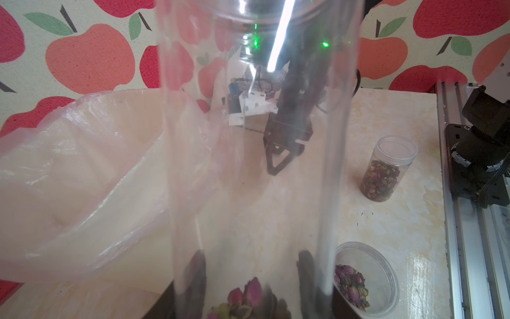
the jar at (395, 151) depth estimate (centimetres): 29
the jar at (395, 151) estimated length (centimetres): 12
